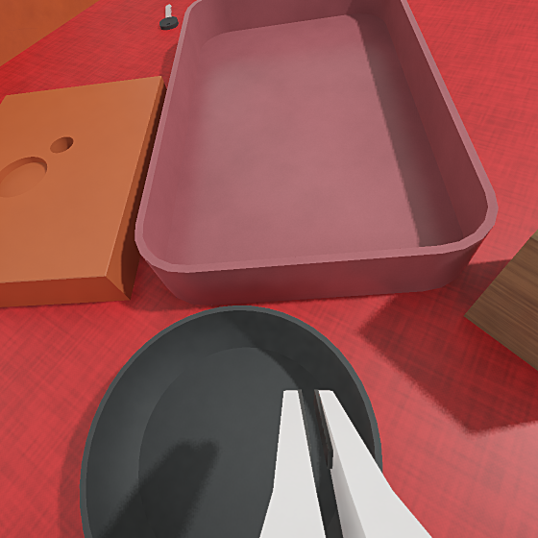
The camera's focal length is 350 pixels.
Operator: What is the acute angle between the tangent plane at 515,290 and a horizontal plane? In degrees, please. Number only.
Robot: 90
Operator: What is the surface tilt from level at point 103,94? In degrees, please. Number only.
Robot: 0
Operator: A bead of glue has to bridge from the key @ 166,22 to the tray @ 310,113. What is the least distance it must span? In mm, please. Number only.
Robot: 59
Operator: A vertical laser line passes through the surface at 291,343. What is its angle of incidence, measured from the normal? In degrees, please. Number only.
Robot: 61
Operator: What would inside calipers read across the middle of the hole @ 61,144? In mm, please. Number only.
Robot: 17
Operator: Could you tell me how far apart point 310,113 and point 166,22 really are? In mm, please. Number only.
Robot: 239
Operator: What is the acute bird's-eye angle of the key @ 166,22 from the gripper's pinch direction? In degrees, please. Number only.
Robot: 82
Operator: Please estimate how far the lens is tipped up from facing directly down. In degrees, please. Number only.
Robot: 32
